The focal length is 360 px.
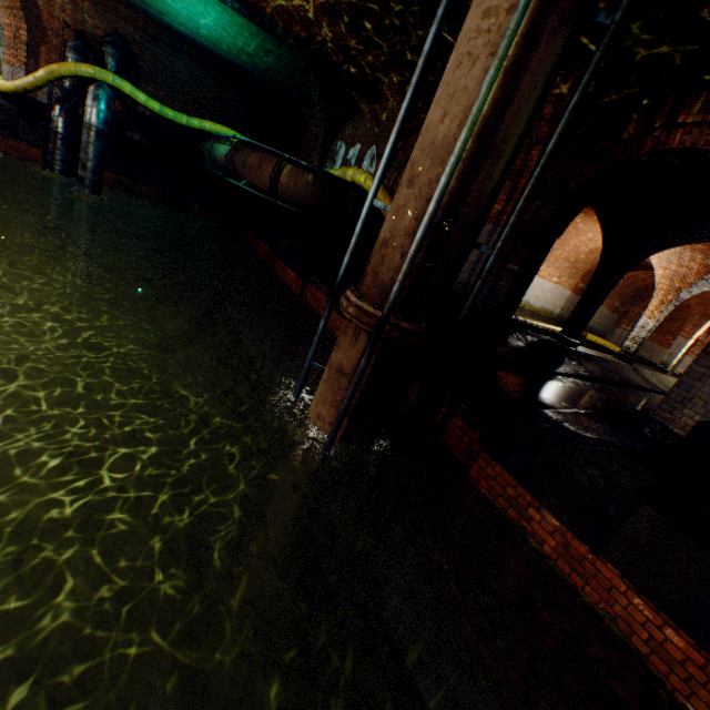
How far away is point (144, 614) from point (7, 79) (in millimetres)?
18380

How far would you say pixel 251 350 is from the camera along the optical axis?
12.5 m

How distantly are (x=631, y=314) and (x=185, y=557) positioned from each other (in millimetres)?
26557

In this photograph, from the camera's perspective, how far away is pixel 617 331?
2272 cm

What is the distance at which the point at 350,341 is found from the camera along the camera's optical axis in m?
4.14

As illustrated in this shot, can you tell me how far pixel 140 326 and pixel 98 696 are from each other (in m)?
11.5

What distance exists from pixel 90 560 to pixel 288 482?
13.2 feet

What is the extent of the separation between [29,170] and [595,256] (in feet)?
77.9

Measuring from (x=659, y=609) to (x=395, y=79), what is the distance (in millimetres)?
10652

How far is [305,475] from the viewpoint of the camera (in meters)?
4.70

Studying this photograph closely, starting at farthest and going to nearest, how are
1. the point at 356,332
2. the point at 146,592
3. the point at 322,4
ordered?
the point at 322,4, the point at 146,592, the point at 356,332

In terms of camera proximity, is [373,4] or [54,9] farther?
[54,9]

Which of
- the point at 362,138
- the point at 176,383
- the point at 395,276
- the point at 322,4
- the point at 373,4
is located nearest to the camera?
the point at 395,276

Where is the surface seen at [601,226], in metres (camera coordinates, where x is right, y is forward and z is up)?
(7.15, 10.28, 3.71)

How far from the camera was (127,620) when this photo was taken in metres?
5.45

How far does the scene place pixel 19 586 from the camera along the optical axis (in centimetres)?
532

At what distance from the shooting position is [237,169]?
31.3 feet

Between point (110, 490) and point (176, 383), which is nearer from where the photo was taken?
point (110, 490)

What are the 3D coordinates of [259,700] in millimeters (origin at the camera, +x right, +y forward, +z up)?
(-1345, 4977, -4844)

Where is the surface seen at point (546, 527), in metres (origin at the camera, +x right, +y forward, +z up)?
(2.17, 4.02, -1.96)

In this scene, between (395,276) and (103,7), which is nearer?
(395,276)

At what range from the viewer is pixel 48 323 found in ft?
37.9

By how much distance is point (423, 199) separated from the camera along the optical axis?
349 cm
